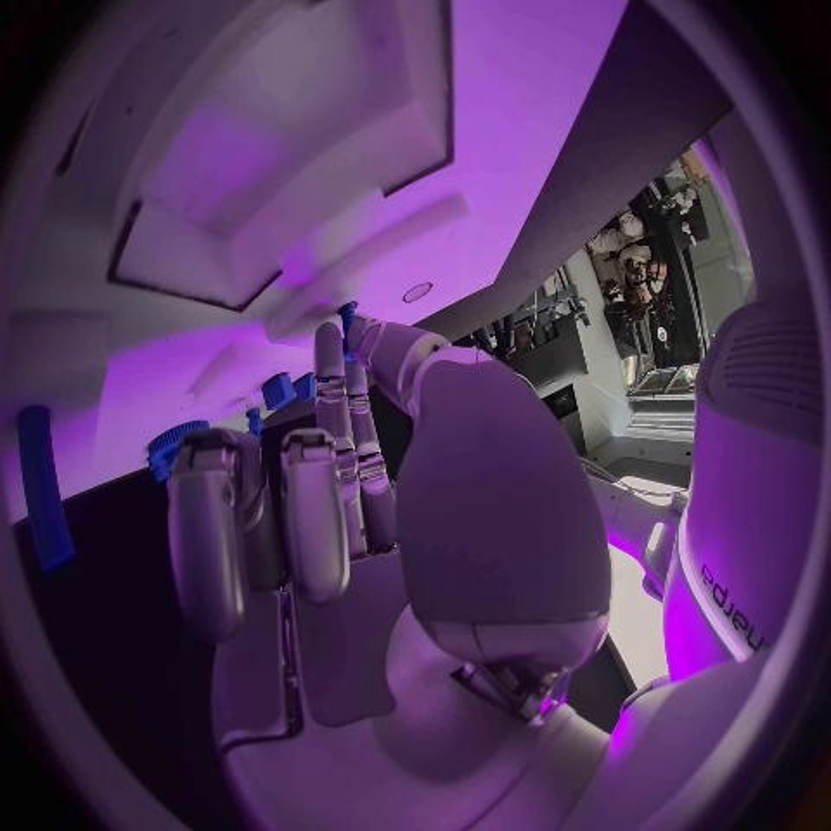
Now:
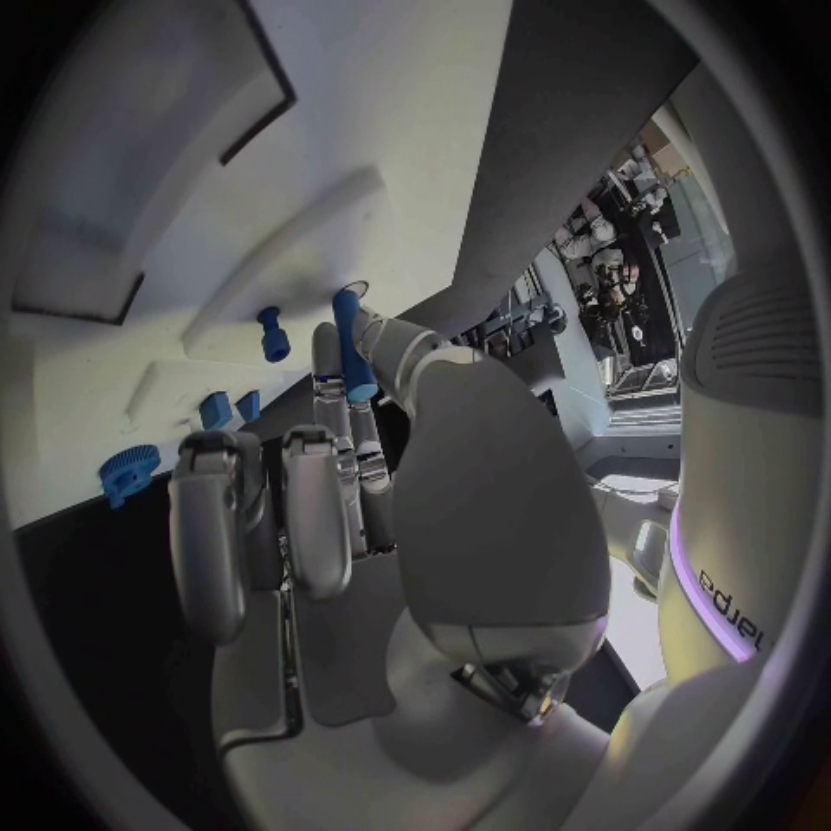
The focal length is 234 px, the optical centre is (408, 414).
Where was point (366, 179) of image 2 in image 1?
[454, 205]
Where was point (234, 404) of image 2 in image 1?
[292, 384]
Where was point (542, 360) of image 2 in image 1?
[565, 354]
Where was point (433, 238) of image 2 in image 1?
[490, 247]
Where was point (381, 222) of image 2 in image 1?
[457, 237]
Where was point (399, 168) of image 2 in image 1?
[479, 196]
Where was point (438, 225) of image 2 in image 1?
[496, 237]
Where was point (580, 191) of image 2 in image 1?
[617, 205]
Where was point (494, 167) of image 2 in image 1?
[548, 191]
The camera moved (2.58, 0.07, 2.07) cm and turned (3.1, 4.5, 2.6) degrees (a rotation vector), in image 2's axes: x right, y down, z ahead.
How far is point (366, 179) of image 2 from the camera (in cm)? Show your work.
Same point in image 1: (454, 205)
Lens distortion: too large to triangulate
Estimated depth ≈ 7.0 cm
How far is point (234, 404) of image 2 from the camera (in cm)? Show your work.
Same point in image 1: (292, 384)
Lens distortion: too large to triangulate
Estimated depth ≈ 16.8 cm
